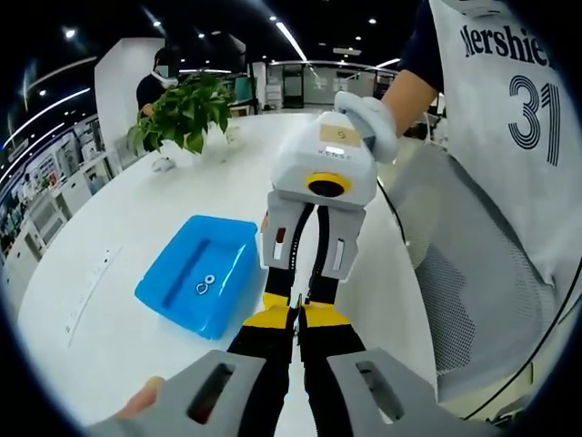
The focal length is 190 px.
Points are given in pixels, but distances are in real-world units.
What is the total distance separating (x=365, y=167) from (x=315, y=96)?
6414mm

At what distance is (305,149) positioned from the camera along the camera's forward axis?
103 millimetres

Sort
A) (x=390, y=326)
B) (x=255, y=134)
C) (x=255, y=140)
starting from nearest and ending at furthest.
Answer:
(x=390, y=326) < (x=255, y=140) < (x=255, y=134)

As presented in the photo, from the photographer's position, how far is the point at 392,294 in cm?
22.1

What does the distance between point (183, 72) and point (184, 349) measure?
6.377 metres

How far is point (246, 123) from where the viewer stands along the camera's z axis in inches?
47.76

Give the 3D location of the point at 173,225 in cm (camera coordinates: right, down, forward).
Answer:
(-25.5, 1.4, 34.7)

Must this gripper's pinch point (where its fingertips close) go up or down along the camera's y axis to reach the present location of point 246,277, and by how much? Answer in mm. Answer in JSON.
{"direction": "down", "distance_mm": 22}

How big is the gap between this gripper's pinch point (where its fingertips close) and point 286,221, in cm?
7.2

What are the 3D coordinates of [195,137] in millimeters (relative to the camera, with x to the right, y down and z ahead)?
(-299, -244, 486)

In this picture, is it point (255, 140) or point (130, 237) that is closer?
point (130, 237)

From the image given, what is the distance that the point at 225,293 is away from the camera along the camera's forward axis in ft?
0.626

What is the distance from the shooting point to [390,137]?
0.111 metres

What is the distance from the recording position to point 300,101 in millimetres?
5384

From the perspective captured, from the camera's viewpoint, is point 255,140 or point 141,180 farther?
point 255,140

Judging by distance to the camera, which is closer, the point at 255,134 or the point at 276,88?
the point at 255,134

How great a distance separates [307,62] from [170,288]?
6619 mm

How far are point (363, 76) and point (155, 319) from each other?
663.9 cm

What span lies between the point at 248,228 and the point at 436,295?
321mm

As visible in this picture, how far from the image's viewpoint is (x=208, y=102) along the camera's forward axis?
462 millimetres

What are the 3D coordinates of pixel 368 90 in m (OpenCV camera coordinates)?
(2.296, -3.947, 4.607)

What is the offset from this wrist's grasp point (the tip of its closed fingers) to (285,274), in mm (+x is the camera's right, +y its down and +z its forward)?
(-11, -13, 36)

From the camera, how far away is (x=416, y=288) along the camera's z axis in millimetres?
223

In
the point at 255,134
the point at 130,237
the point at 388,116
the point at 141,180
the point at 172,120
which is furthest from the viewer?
the point at 255,134

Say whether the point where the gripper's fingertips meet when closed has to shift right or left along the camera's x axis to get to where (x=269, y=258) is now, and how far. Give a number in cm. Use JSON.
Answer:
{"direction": "left", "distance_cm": 2.4}

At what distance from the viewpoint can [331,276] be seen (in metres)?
0.149

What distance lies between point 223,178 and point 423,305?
1.755 ft
